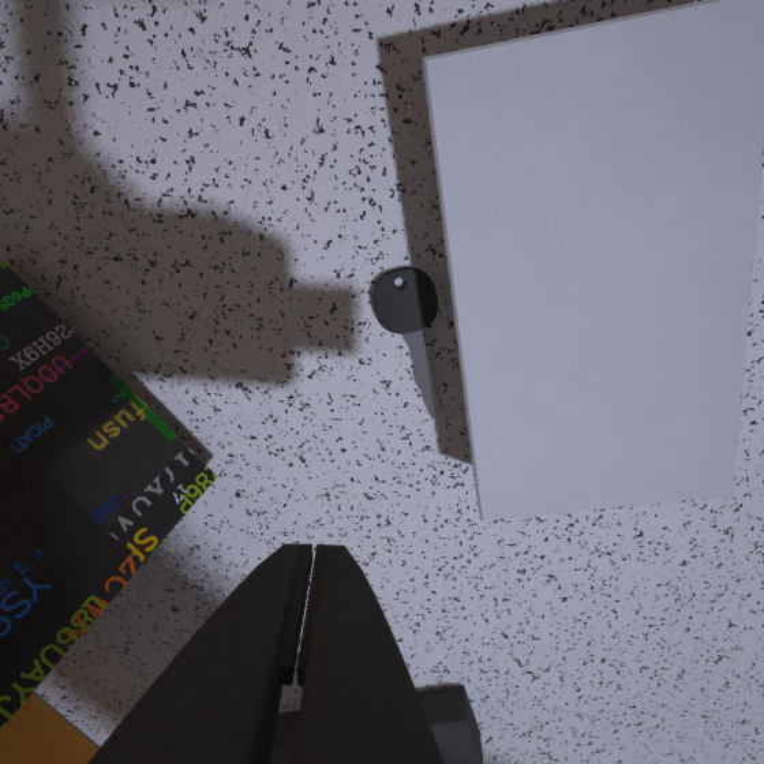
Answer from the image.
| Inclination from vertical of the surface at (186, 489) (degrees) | 28° |
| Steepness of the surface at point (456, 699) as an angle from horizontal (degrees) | 90° |
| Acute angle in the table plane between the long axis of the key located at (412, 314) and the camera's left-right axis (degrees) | 75° |
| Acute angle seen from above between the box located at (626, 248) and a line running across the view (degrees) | 80° |
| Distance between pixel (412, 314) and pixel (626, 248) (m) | 0.067 metres |
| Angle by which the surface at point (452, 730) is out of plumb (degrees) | 90° |
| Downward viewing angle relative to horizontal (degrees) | 66° |
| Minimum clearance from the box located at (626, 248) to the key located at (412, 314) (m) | 0.004 metres |
